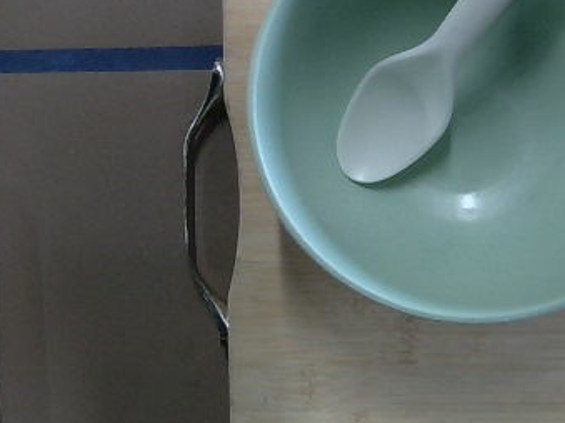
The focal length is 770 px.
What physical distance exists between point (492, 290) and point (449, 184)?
0.051 meters

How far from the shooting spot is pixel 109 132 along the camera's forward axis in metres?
0.331

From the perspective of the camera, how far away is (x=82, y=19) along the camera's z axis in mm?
332

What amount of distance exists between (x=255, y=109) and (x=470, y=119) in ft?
0.284

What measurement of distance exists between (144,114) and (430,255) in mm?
139

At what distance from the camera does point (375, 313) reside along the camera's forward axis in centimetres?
30.5

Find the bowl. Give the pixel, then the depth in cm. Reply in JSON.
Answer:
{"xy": [547, 177], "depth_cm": 27.0}

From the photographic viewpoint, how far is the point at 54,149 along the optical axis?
1.097 ft

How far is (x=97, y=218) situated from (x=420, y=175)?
141 mm

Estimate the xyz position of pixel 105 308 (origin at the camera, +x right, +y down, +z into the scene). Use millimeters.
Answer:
(-75, 42, 333)

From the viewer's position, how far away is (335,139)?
10.99 inches

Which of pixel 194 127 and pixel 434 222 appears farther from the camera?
pixel 194 127

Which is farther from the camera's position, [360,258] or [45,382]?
[45,382]

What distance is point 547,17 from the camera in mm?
263

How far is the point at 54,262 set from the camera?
335mm

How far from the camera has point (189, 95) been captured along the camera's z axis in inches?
12.88

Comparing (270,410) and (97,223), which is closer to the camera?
(270,410)

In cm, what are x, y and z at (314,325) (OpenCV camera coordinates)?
(1.3, 4.5, 30.8)
